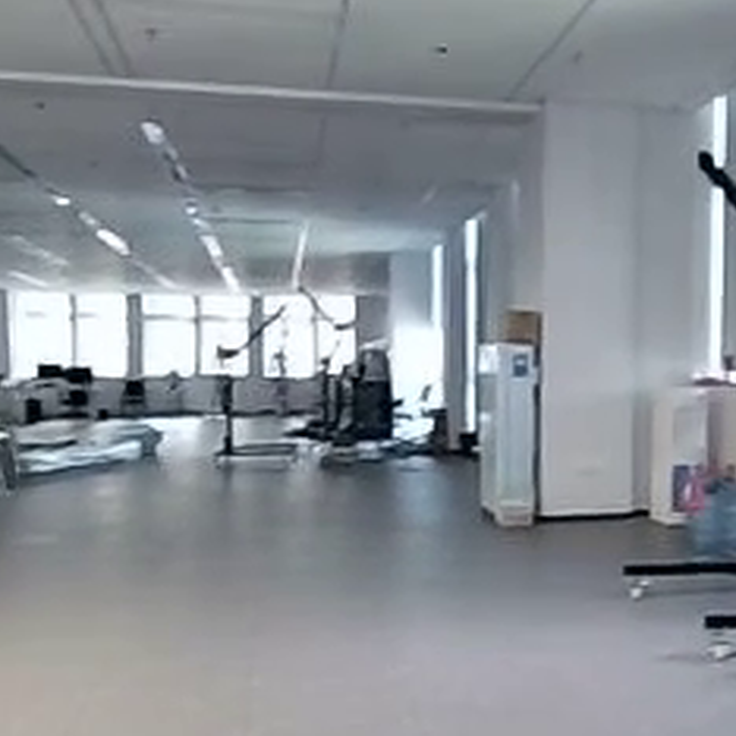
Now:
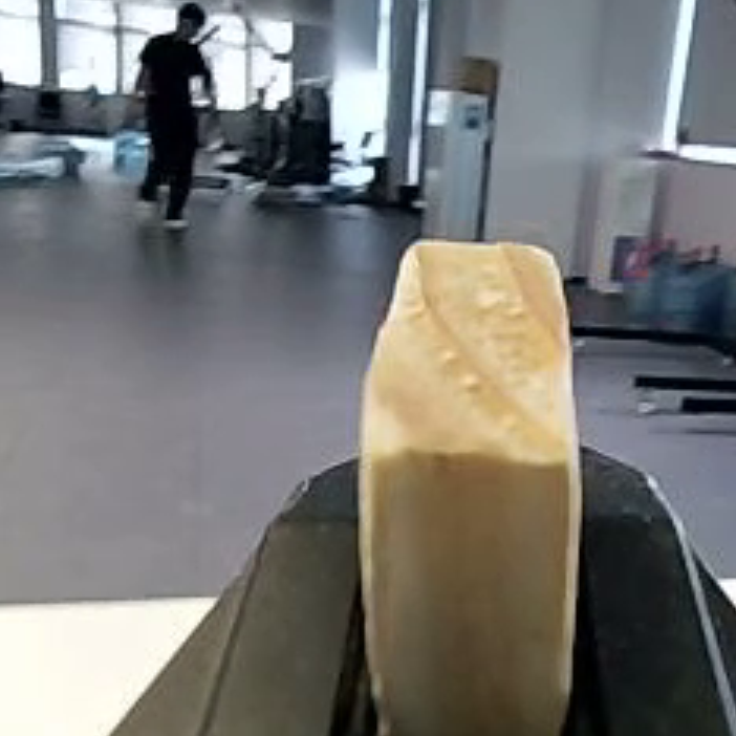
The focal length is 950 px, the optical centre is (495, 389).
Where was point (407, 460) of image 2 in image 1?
moved
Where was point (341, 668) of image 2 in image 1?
out of view
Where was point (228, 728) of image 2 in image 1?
out of view
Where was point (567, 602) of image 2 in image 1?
out of view
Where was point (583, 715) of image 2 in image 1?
out of view
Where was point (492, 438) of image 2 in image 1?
out of view
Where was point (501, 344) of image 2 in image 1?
out of view
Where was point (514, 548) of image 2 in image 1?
out of view
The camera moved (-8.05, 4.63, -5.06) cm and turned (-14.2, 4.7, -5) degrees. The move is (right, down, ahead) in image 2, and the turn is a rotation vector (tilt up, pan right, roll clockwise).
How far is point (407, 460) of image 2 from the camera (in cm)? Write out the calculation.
Same point in image 1: it moved, so can't triangulate
Estimated depth ≈ 5.8 cm
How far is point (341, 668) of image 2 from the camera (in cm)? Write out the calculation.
Same point in image 1: out of view, so can't triangulate
Estimated depth ≈ 6.2 cm
